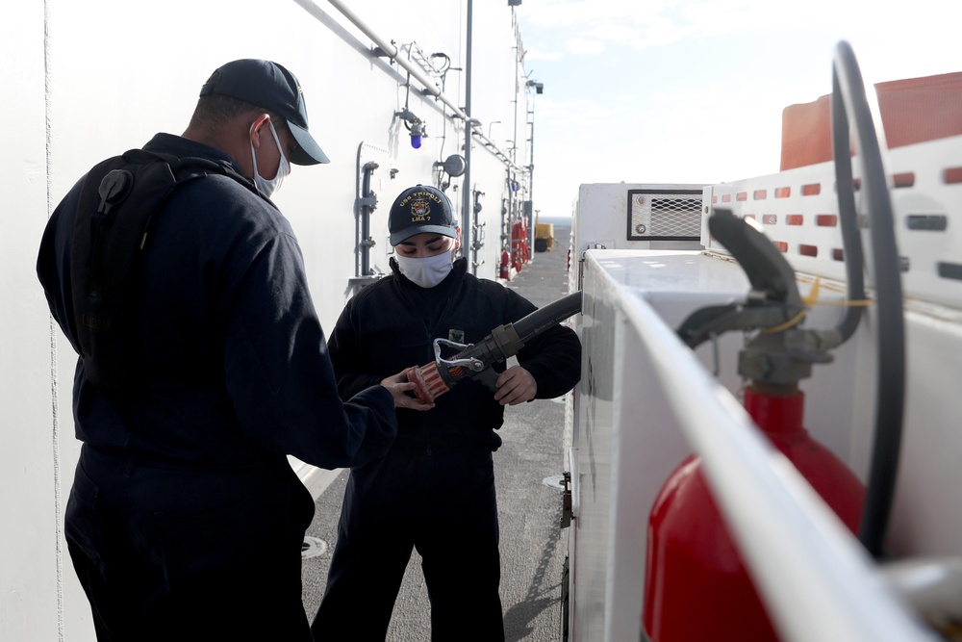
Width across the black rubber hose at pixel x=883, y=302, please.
2 cm, roughly.
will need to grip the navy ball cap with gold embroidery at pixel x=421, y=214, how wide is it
I'd say 15 cm.
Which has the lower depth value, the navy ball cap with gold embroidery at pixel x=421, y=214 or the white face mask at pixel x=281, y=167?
The white face mask.
